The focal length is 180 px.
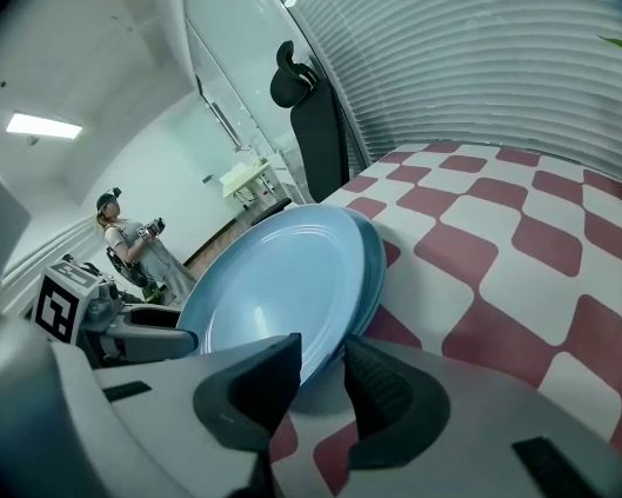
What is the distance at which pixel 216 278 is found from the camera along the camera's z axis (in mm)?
245

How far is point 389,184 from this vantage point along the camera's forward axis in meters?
0.33

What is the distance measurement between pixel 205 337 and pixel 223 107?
261.6 cm

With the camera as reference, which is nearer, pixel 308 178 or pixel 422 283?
pixel 422 283

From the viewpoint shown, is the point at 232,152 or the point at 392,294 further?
the point at 232,152

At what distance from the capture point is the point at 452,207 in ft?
0.67

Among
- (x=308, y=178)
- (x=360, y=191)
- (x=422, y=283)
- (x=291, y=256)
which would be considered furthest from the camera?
(x=308, y=178)

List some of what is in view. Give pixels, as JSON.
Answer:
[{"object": "person", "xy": [132, 245]}]

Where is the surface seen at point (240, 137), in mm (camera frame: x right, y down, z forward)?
(-986, -1534, 2127)

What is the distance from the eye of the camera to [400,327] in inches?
5.69

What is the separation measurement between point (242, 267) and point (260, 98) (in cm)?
130.3

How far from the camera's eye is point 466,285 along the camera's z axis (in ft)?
0.44

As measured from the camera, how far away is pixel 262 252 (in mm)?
250

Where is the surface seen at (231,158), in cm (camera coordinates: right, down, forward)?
(-151.5, -169.3, 297.9)

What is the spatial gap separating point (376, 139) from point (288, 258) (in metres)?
0.60

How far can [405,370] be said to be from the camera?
2.32 inches

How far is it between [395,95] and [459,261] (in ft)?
1.68

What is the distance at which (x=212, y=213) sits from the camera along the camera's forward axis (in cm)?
324.0
